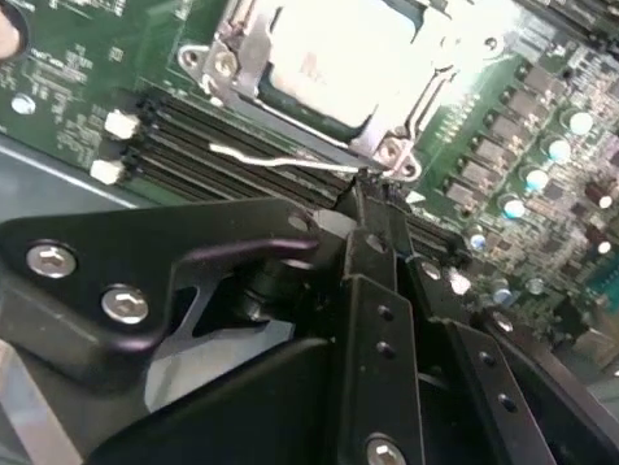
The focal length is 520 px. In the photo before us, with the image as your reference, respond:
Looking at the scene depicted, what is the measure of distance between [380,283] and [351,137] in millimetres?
105

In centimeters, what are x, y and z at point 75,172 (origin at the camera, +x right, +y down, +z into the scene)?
(-9.5, -2.5, 21.4)

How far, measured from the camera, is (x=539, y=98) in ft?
0.61

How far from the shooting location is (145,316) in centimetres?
7.1

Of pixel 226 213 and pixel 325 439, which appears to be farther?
pixel 226 213

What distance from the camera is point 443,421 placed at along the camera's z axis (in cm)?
8.2

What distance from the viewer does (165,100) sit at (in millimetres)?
196

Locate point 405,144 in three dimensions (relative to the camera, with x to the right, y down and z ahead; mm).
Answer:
(37, -34, 198)

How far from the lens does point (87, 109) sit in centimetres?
20.4

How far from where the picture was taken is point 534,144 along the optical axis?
20.0cm

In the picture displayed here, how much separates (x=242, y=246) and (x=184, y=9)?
12.3 cm

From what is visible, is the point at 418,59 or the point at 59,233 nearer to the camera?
the point at 59,233

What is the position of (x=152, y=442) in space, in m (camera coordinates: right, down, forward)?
(-0.018, 0.024, 0.059)

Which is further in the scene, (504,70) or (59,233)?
(504,70)

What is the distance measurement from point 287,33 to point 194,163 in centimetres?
6.4

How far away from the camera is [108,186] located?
0.707 ft

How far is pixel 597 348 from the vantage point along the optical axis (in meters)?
0.22

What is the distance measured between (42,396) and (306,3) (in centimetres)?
14.9

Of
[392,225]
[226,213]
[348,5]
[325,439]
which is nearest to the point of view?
[325,439]

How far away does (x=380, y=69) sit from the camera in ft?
0.60

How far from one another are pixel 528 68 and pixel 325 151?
0.268 feet

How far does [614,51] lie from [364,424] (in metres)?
0.17

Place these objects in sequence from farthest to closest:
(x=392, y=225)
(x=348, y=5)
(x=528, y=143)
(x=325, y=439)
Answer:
(x=528, y=143)
(x=348, y=5)
(x=392, y=225)
(x=325, y=439)
